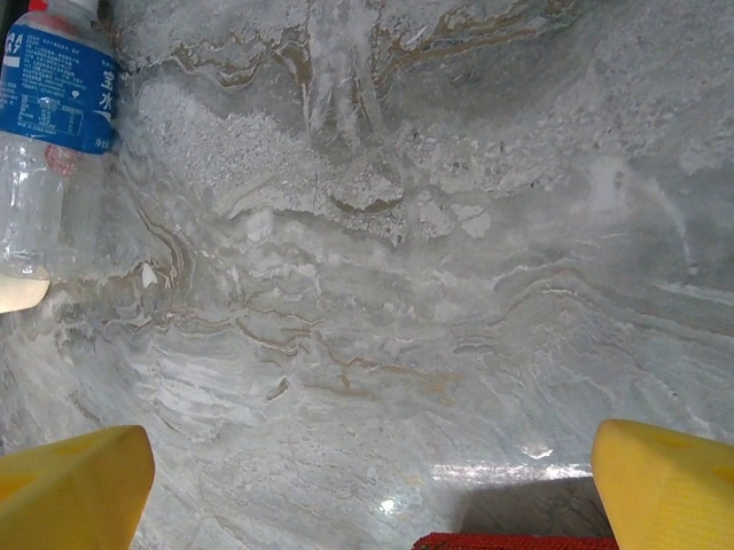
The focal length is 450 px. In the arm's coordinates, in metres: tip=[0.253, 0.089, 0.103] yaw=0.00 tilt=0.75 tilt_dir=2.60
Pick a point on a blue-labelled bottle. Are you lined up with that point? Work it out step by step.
Blue-labelled bottle: pixel (60, 77)
Where the gripper would land if it went straight down: (524, 354)
Offset right in the image ≈ -0.283 m
Offset up in the image ≈ 0.151 m
Image right, in the arm's axes = (cos(yaw), sin(yaw)) = (cos(0.00), sin(0.00)) = (1.000, 0.000)
Image up, in the arm's axes = (-sin(yaw), cos(yaw)) = (0.000, 1.000)
Move = offset right × image right + offset up × image up = -0.283 × (1.000, 0.000) + 0.151 × (0.000, 1.000) = (-0.283, 0.151) m
New position = tip + move = (0.253, 0.089) + (-0.283, 0.151) = (-0.030, 0.240) m
Distance to move = √((-0.283)² + 0.151²) = 0.321 m
Lined up (within 0.02 m)? 0.321 ≥ 0.02, so no
